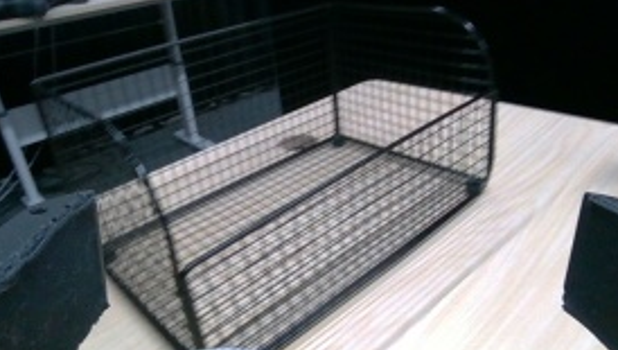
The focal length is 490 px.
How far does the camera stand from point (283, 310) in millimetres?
357

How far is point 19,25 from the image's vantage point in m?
1.383

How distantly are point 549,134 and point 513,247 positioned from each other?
0.234 metres

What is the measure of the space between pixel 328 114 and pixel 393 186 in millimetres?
234

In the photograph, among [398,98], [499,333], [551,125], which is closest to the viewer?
[499,333]

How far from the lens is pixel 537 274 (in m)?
0.370

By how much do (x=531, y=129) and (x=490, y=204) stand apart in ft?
0.608

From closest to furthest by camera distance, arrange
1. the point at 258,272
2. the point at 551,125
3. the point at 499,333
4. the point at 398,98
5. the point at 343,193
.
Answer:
the point at 499,333 < the point at 258,272 < the point at 343,193 < the point at 551,125 < the point at 398,98

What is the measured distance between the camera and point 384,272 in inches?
15.26

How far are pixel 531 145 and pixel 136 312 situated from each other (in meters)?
0.447

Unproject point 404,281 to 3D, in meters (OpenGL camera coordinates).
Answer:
(0.073, -0.081, -0.377)

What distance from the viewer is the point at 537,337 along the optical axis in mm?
317

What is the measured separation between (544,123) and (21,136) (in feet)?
6.218

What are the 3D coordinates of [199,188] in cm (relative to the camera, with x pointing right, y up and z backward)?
(-12.1, -1.5, -53.7)

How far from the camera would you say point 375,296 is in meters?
0.363

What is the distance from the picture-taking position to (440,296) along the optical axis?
1.172 feet

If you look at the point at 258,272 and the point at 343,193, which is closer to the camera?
the point at 258,272

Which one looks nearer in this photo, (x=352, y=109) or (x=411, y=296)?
(x=411, y=296)

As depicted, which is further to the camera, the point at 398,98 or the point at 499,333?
the point at 398,98

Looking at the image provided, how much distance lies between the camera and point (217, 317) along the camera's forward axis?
0.356 metres

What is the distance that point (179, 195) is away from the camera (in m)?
0.530

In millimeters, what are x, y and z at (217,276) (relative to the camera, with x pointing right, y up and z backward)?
(-74, -82, -395)

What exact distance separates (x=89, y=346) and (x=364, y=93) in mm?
550
